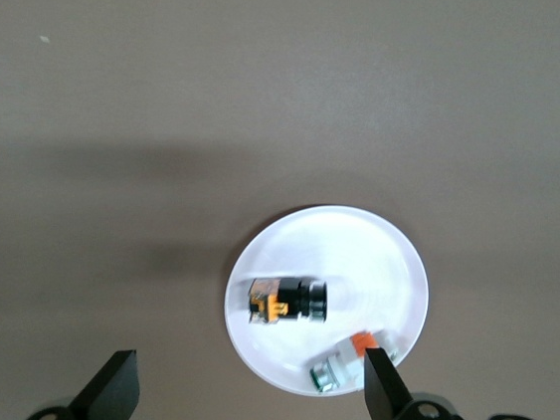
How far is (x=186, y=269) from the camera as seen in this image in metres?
0.350

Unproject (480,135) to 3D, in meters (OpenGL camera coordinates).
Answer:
(0.177, 0.065, -0.340)

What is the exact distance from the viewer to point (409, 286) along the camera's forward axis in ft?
1.176

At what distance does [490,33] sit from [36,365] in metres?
0.506

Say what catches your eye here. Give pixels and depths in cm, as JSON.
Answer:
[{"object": "switch", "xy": [285, 302], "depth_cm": 32.0}, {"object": "plate", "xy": [372, 259], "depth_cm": 35.4}]

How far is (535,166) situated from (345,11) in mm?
219

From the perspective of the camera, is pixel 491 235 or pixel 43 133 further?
pixel 491 235

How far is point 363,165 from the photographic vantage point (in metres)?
0.340

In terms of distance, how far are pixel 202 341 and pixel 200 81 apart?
237mm

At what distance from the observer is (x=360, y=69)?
1.059 feet

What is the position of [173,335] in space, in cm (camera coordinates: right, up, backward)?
(-10.1, -12.0, -36.2)

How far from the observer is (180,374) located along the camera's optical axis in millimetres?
370

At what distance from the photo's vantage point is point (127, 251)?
1.124ft

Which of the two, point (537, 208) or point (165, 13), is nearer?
point (165, 13)

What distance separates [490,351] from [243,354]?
0.817ft

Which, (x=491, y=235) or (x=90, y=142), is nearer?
(x=90, y=142)

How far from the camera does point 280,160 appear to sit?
0.335 m

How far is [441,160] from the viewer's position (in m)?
0.343
